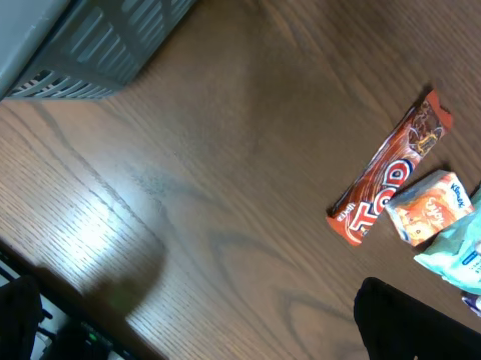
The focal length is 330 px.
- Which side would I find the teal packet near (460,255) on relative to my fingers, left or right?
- right
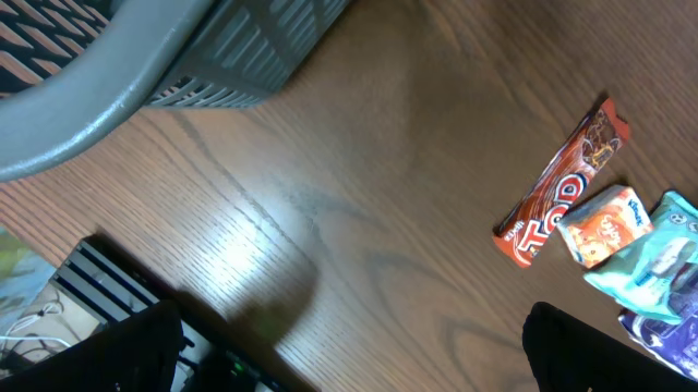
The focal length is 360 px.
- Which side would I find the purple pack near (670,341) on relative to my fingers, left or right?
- right
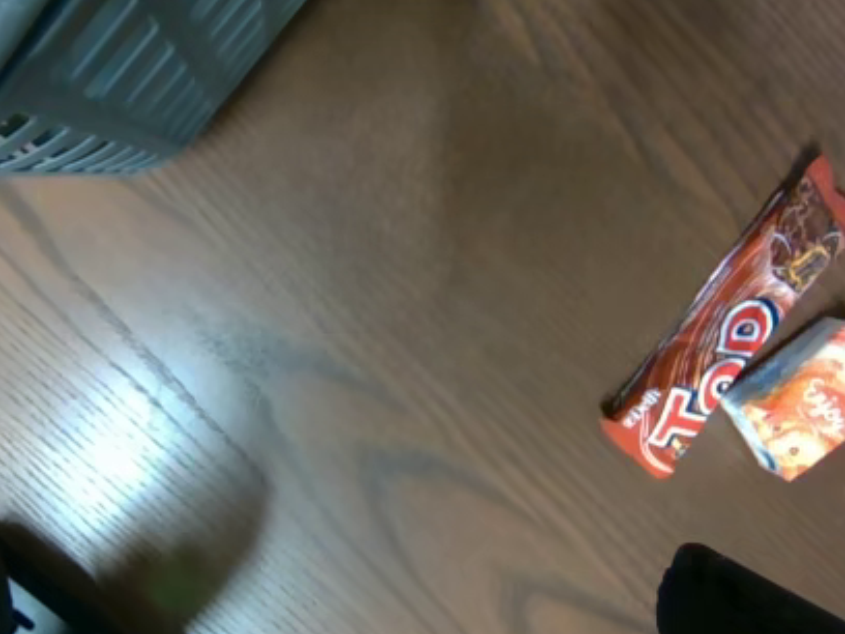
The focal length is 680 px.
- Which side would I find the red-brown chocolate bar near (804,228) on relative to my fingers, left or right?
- right
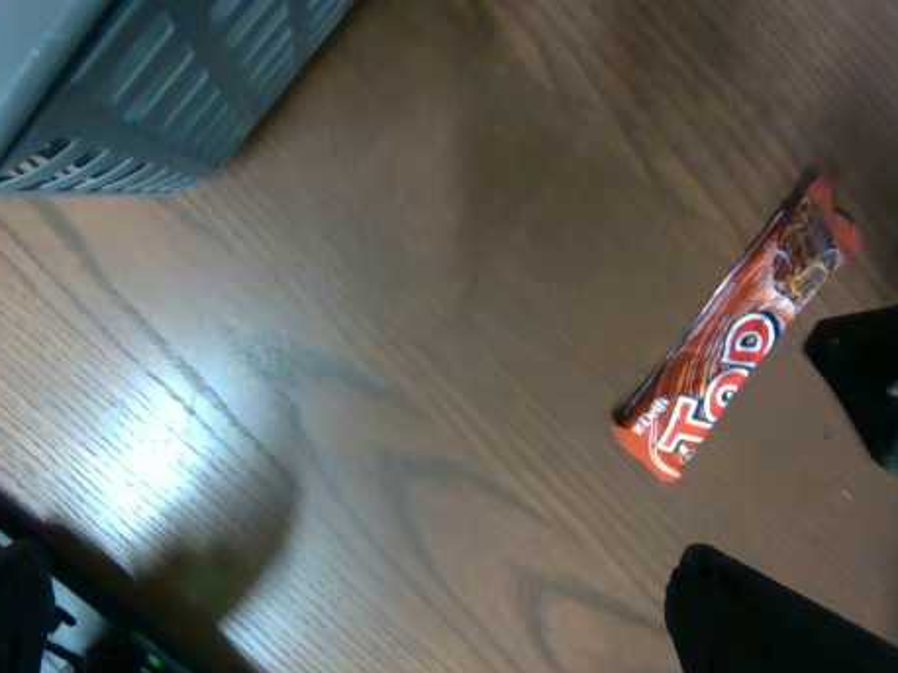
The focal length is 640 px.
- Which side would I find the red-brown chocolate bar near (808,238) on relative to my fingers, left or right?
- right
